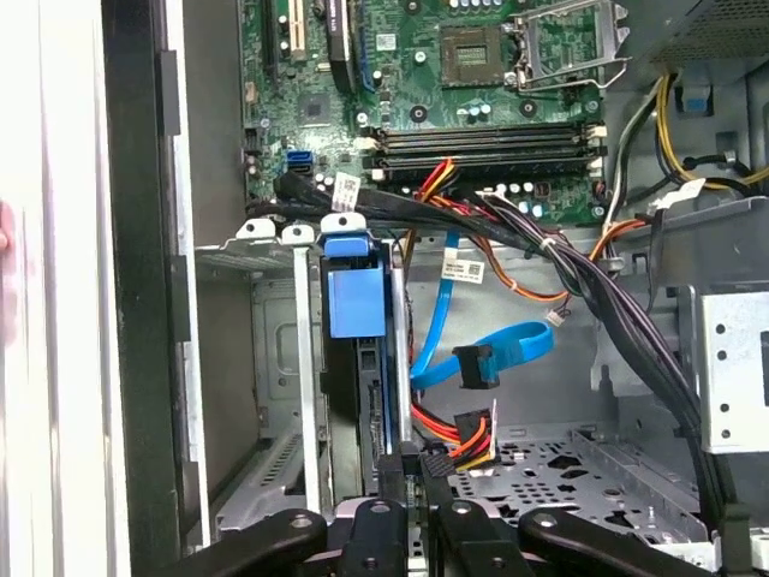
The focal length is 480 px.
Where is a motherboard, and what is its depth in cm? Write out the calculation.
Location: (373, 90)
Edges: (244, 112), (601, 112)
Apparent span = 601 - 244 = 357 px
Real span ~ 24.4 cm
Depth = focal length * real span / apparent span = 480 * 24.4 / 357 = 32.8 cm
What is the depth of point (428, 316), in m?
0.342
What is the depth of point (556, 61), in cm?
32.4
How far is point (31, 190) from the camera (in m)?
0.348
